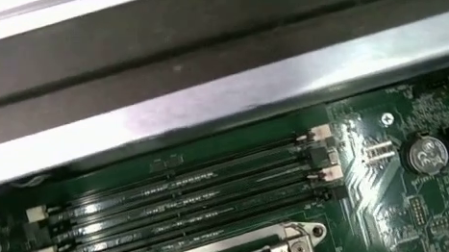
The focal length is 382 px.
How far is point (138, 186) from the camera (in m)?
0.198
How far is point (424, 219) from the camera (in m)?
0.202
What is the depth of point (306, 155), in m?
0.194
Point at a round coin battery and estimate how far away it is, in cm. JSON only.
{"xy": [425, 154], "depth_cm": 19.7}
